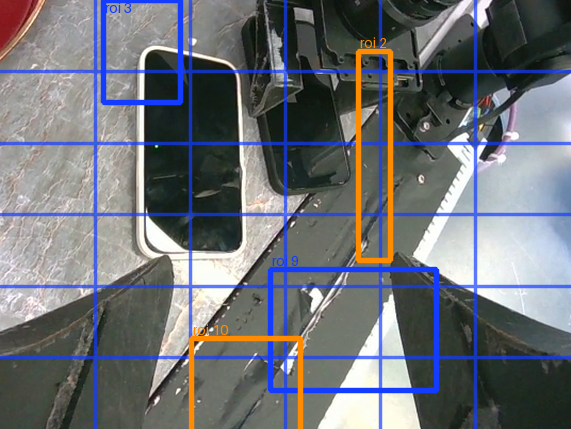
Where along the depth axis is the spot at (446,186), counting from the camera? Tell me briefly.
The depth is 42.8 cm.
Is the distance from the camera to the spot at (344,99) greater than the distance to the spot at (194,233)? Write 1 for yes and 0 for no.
1
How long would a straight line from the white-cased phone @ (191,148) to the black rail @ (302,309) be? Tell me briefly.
Best guess: 14.7 cm.
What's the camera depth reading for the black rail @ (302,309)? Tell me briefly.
Close to 32.5 cm.
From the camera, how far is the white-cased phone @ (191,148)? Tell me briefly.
It's about 29.4 cm away.
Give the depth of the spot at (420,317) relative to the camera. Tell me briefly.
It's 11.6 cm away.
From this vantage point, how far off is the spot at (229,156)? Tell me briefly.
Looks like 30.8 cm.
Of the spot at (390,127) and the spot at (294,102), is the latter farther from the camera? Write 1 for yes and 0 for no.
0
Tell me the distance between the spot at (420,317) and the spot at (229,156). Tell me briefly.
~21.9 cm
